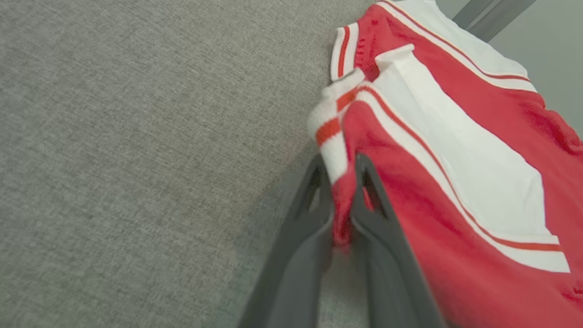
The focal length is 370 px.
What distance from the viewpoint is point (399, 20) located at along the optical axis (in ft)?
0.842

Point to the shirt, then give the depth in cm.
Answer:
(526, 249), 19.3 cm

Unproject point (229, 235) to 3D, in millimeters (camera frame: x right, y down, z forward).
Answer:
(-23, 27, 143)

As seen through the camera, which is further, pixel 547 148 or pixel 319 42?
pixel 547 148

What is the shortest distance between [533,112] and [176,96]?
27.2 centimetres

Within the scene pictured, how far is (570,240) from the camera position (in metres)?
0.221

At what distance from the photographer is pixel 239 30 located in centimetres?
19.4

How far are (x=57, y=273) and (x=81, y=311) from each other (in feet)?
0.045

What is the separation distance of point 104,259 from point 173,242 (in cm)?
2.1

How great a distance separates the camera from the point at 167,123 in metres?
0.154

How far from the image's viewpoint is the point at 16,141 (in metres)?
0.131

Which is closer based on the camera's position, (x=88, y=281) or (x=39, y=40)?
(x=88, y=281)

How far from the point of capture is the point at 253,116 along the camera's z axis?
6.76 inches

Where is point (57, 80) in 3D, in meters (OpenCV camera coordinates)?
(-0.088, -0.032, 0.145)

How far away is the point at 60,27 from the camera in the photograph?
0.511 feet

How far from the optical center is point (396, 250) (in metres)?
0.072

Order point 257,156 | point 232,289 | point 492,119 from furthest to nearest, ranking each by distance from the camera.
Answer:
point 492,119 > point 257,156 > point 232,289

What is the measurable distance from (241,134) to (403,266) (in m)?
0.110
